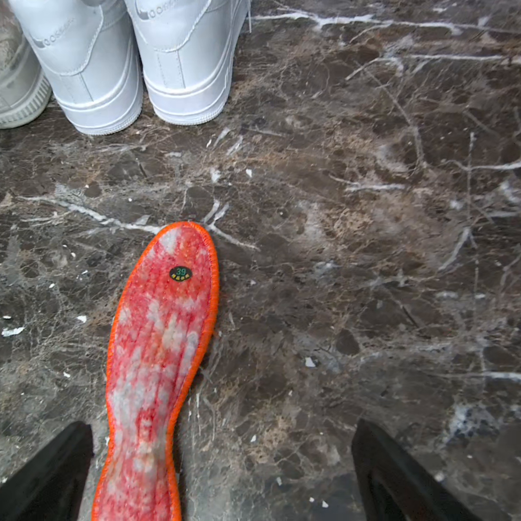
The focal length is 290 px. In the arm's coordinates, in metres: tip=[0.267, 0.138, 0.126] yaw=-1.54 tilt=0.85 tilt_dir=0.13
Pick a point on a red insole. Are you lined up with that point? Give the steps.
Red insole: at (163, 343)
Where the gripper would land if lowered vertically: (241, 414)
Gap right in the image ≈ -0.052 m
Gap up in the image ≈ 0.042 m
Image right, in the arm's axes = (cos(yaw), sin(yaw)) = (cos(-1.54), sin(-1.54)) = (0.031, -1.000)
Image up, in the arm's axes = (-sin(yaw), cos(yaw)) = (1.000, 0.031)
Move = gap right × image right + gap up × image up = -0.052 × (0.031, -1.000) + 0.042 × (1.000, 0.031) = (0.040, 0.053) m
Target = tip + move = (0.267, 0.138) + (0.040, 0.053) = (0.307, 0.191) m
Distance to move = √(0.040² + 0.053²) = 0.066 m
Lined up (within 0.02 m)? 0.066 ≥ 0.02, so no
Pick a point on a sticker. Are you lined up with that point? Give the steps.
Sticker: at (181, 273)
Where the gripper would land if lowered vertically: (241, 414)
Gap right in the image ≈ -0.044 m
Gap up in the image ≈ 0.093 m
Image right, in the arm's axes = (cos(yaw), sin(yaw)) = (cos(-1.54), sin(-1.54)) = (0.031, -1.000)
Image up, in the arm's axes = (-sin(yaw), cos(yaw)) = (1.000, 0.031)
Move = gap right × image right + gap up × image up = -0.044 × (0.031, -1.000) + 0.093 × (1.000, 0.031) = (0.092, 0.047) m
Target = tip + move = (0.267, 0.138) + (0.092, 0.047) = (0.359, 0.185) m
Distance to move = √(0.092² + 0.047²) = 0.103 m
Lined up (within 0.02 m)? 0.103 ≥ 0.02, so no
